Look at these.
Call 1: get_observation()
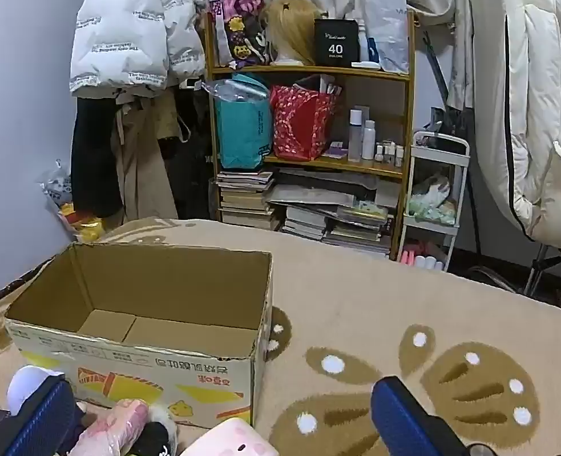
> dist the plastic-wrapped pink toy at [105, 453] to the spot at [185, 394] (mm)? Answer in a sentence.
That's roughly 85 mm.
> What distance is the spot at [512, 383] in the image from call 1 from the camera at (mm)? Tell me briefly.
330 mm.
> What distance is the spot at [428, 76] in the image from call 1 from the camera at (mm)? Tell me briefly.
1194 mm, roughly.
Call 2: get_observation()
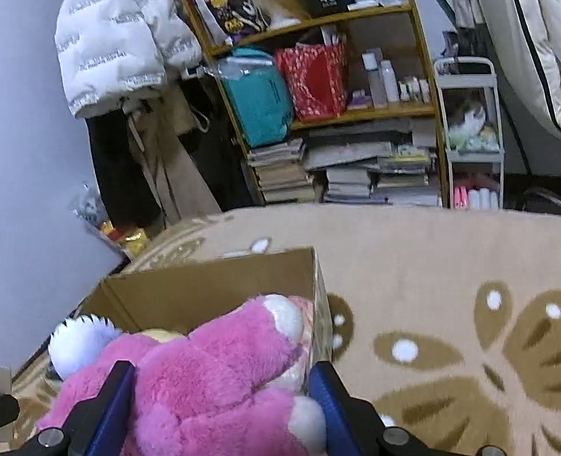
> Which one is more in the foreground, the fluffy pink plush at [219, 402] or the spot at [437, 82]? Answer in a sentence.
Pretty sure it's the fluffy pink plush at [219, 402].
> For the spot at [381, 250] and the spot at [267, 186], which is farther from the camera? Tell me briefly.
Probably the spot at [267, 186].
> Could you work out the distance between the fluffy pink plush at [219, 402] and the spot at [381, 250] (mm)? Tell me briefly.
Approximately 410 mm.
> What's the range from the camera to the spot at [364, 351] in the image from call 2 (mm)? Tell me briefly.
Roughly 333 mm from the viewpoint.
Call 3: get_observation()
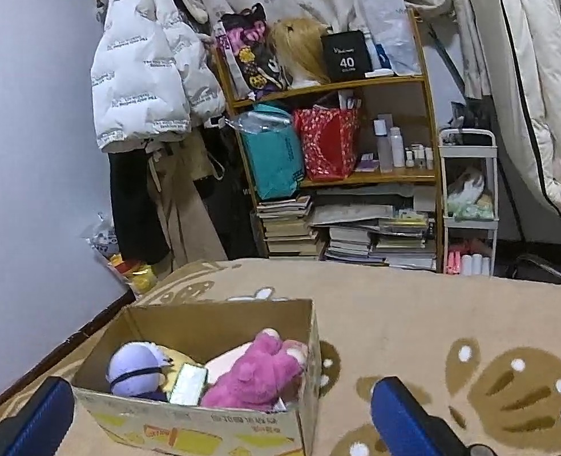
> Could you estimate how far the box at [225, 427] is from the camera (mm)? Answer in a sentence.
That's 266 mm.
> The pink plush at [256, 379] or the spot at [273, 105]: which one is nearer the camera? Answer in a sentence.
The pink plush at [256, 379] is nearer.
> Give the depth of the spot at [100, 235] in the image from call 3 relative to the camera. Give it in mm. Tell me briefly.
1244 mm from the camera.
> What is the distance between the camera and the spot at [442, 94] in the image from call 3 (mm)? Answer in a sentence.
The spot at [442, 94] in the image from call 3 sits about 1184 mm away.
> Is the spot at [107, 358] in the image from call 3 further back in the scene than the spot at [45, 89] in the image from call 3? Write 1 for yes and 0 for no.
0
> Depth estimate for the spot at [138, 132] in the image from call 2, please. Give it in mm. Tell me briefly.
1101 mm or so.
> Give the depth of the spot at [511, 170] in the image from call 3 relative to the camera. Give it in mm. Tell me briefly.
Looks like 1149 mm.
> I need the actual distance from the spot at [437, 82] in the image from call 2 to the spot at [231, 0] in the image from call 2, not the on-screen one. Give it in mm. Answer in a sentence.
It's about 670 mm.
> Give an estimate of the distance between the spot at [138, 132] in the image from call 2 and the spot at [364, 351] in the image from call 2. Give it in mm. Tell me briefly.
Just about 1053 mm.
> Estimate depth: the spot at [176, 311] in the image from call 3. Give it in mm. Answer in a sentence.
The depth is 401 mm.
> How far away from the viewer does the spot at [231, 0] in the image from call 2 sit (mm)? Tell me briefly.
Roughly 964 mm from the viewpoint.
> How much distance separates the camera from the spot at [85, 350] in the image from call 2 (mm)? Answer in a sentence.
It's 246 mm away.
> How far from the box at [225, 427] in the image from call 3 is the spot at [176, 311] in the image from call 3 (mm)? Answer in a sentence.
The distance is about 173 mm.
